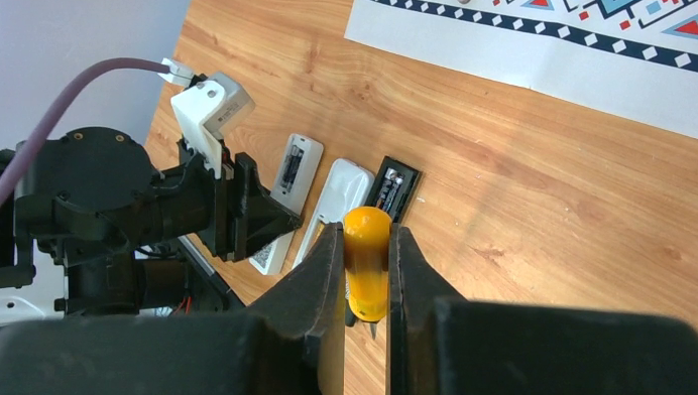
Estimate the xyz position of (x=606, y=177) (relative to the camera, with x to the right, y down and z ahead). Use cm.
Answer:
(16.6, -1.3, 27.0)

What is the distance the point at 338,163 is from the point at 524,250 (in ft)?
0.595

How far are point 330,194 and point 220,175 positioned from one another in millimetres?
105

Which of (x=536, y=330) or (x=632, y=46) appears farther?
(x=632, y=46)

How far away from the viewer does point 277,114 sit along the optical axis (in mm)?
497

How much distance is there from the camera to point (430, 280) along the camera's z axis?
9.4 centimetres

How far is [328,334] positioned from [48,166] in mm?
244

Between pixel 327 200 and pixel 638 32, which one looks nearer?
pixel 638 32

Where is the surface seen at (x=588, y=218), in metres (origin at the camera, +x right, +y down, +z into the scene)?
(0.156, 0.014, 0.276)

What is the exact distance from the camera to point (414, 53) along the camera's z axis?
1.231ft

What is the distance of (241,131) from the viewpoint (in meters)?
0.542

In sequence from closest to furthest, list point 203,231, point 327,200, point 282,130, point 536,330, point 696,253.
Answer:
point 536,330 → point 696,253 → point 203,231 → point 327,200 → point 282,130

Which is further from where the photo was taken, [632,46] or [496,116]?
[496,116]

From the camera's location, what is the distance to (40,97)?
649mm

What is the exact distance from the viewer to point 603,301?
0.267 meters

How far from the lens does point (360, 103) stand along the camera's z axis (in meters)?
0.415

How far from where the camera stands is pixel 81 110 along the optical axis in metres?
0.692

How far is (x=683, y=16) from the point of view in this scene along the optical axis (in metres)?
0.247

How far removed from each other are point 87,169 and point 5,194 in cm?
4.5

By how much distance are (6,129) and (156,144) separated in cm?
20.3

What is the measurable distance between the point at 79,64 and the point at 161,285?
37.8 cm

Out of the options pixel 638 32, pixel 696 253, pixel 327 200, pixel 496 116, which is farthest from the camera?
pixel 327 200

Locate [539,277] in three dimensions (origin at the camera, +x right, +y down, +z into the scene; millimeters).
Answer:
(131, 55, 294)
